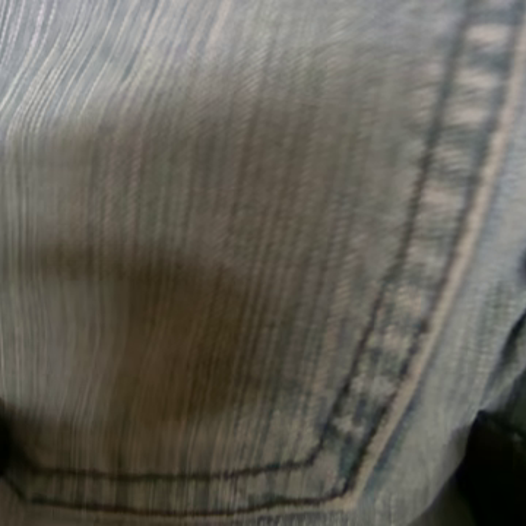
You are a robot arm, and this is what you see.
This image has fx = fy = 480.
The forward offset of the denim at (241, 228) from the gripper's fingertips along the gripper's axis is 2cm.
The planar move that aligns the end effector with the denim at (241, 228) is 0cm right and 4cm up.
